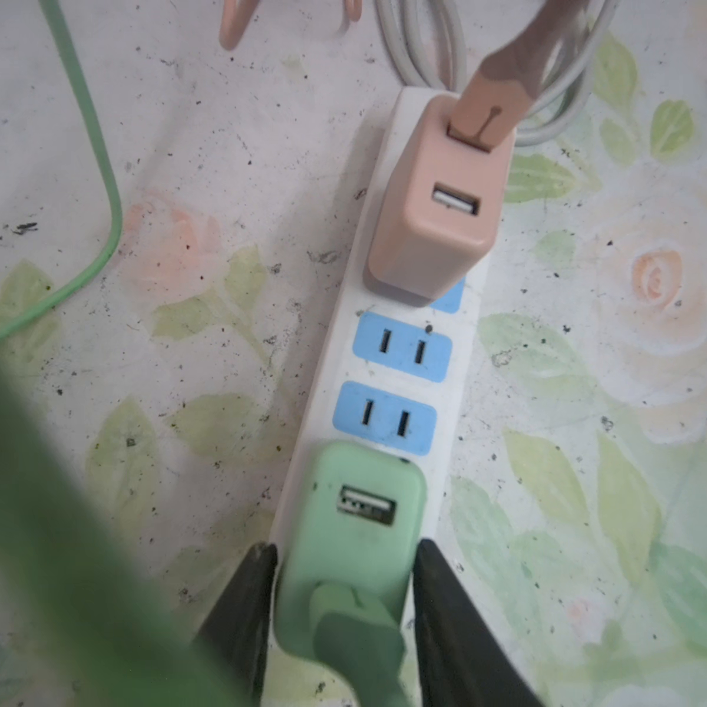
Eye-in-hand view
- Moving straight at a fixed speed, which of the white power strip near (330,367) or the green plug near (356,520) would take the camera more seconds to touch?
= the white power strip
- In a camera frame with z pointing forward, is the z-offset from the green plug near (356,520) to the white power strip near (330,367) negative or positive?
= positive
